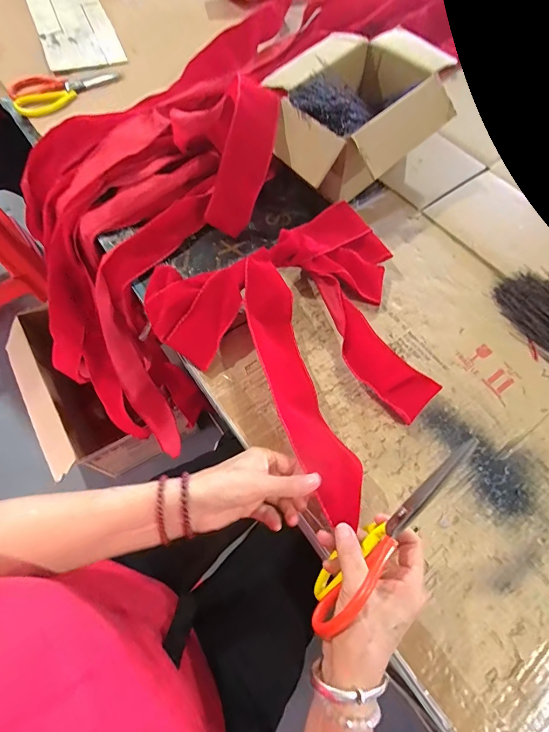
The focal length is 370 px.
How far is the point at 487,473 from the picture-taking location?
1.396 feet

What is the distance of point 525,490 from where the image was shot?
1.373 ft

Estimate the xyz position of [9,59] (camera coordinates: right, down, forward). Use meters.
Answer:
(-0.610, -0.708, 0.848)

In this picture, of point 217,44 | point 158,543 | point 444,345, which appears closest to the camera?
point 158,543

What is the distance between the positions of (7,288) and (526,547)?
1458 millimetres

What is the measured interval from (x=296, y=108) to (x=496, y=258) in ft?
1.214

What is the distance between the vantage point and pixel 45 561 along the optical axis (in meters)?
0.315

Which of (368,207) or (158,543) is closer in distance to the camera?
(158,543)

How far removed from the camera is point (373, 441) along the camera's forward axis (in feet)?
1.433

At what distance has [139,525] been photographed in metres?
0.327

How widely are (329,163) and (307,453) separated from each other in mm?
391

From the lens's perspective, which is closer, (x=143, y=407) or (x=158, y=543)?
(x=158, y=543)

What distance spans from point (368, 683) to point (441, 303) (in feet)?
1.441

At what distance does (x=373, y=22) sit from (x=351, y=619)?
3.220 ft

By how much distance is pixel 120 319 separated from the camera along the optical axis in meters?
0.565

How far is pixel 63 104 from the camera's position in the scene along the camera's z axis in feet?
2.170

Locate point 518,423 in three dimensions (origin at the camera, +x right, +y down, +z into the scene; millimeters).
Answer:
(299, 70, 451)

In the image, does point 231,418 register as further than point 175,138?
No

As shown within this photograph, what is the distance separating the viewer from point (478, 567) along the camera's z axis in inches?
15.15

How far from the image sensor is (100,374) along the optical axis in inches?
33.24

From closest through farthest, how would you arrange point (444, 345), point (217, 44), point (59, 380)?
point (444, 345)
point (217, 44)
point (59, 380)

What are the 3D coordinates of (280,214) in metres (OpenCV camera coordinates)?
(0.009, -0.242, 0.587)

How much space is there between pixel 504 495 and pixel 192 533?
0.344m
